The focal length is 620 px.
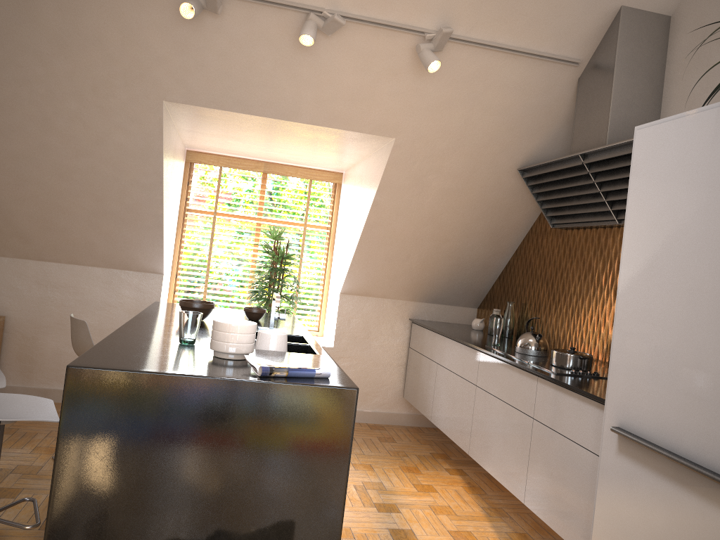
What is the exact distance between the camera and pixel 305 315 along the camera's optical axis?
5938 mm

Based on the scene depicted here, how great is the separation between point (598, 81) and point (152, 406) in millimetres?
2881

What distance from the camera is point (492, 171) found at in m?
4.29

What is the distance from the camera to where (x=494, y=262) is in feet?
16.6

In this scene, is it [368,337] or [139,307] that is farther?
[368,337]

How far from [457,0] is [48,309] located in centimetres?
379

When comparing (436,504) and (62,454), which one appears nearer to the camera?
(62,454)

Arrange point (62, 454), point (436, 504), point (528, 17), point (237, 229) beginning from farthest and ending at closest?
point (237, 229) → point (436, 504) → point (528, 17) → point (62, 454)

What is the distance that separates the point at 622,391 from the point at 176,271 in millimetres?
4338

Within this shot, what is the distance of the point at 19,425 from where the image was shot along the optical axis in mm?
4202

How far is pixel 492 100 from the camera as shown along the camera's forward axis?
383 cm

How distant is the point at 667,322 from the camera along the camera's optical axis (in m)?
2.04

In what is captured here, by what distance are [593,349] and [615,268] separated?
0.51 meters

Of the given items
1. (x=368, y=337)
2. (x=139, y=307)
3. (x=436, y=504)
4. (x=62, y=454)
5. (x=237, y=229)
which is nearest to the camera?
(x=62, y=454)

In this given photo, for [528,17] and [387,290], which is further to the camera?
[387,290]

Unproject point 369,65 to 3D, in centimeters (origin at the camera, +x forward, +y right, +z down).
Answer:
(361, 5, -103)

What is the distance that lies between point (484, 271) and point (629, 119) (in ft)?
6.69

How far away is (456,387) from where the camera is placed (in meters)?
4.23

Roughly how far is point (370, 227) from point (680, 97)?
2234 millimetres

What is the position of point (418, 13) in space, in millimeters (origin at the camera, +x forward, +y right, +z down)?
(3371, 314, -1244)

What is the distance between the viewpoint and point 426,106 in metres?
3.85

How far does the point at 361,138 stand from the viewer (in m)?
4.19

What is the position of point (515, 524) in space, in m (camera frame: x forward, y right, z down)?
(3.52, 0.88, 1.59)
